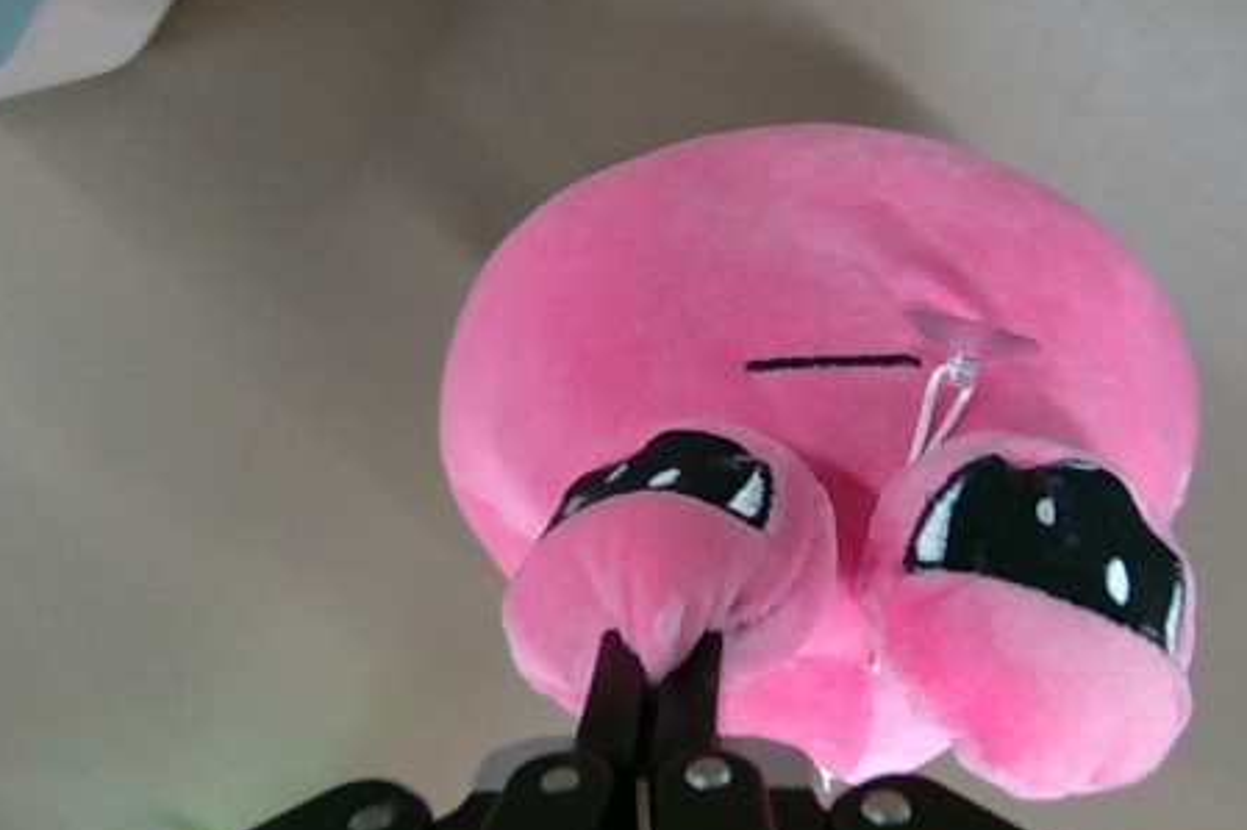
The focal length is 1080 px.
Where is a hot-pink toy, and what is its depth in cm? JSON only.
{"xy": [815, 392], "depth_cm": 23.6}
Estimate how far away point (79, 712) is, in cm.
63.2
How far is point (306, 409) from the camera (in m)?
0.543
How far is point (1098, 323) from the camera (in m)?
0.248
